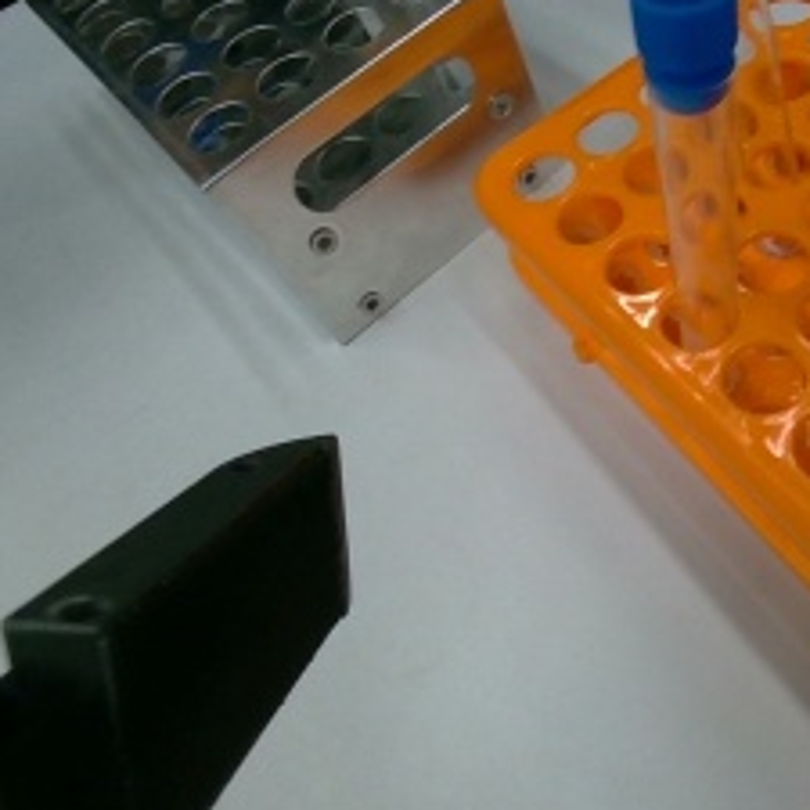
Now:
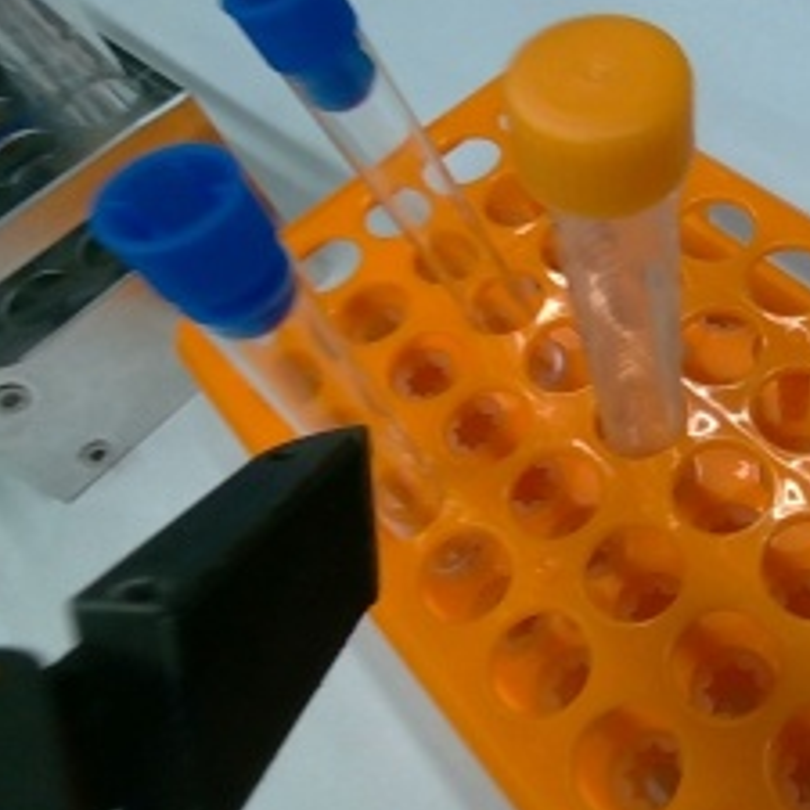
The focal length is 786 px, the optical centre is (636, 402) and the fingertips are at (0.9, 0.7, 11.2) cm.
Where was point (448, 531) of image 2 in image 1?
[742, 345]
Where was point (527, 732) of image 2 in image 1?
out of view
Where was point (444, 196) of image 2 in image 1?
[763, 45]
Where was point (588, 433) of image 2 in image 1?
out of view
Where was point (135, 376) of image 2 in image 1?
[410, 235]
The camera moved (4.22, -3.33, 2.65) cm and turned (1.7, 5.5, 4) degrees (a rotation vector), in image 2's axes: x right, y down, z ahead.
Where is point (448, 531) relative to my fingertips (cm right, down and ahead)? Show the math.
In image 1: (742, 345)
Lens distortion: small
With the camera's turn undone = (742, 345) rotated by (-1.7, -5.5, -4) degrees = (662, 364)
Parallax in x = 662 - 448 = 214 px
Pixels from centre = 662 - 636 = 26 px
Depth = (focal length * move right - pixels from centre * move ahead) / parallax = (786 * 4.22 - 26 * 2.65) / 214 = (3316.92 - 68.9) / 214 = 3248.02 / 214 = 15.2 cm
Right of the camera = (x - centre x) * depth / focal length = (448 - 636) * 15.2 / 786 = -3.6 cm
Down from the camera = (y - centre y) * depth / focal length = (531 - 402) * 15.2 / 786 = 2.5 cm
From the fingertips = (right, down, depth) - fingertips = (-3.6, 2.5, 15.2) - (0.9, 0.7, 11.2) = (-4.5, 1.8, 4.0) cm
Would the fingertips close on that exact spot? no
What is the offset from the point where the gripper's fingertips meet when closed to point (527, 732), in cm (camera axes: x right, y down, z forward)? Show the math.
In image 1: out of view, so can't triangulate
Depth ≈ 12.9 cm
Right of the camera = (x - centre x) * depth / focal length = (527 - 636) * 12.9 / 786 = -1.8 cm
Down from the camera = (y - centre y) * depth / focal length = (732 - 402) * 12.9 / 786 = 5.4 cm
From the fingertips = (right, down, depth) - fingertips = (-1.8, 5.4, 12.9) - (0.9, 0.7, 11.2) = (-2.7, 4.7, 1.7) cm
Would the fingertips close on that exact spot? no
